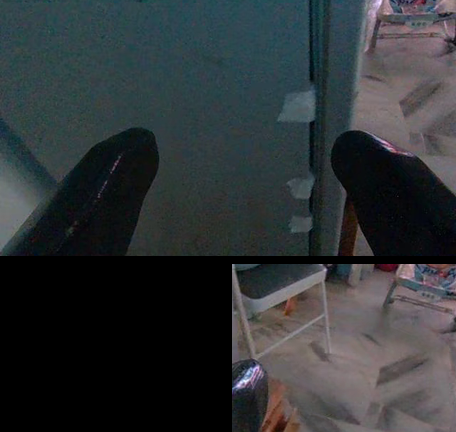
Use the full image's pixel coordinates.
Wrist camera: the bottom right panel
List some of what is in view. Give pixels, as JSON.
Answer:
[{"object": "folding chair", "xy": [275, 264]}]

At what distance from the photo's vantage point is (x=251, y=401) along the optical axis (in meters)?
0.085

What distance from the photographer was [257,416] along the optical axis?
0.297ft

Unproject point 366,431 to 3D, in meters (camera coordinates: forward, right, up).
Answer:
(1.063, 0.074, -0.285)

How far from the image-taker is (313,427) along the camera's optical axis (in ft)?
3.418

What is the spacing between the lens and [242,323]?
920 millimetres

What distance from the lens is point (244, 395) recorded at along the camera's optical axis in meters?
0.081

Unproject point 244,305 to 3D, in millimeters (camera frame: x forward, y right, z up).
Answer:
(909, -290, 122)

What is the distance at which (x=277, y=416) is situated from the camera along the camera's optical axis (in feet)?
3.048

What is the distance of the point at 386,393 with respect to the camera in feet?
4.051

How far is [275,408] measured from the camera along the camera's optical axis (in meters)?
0.897
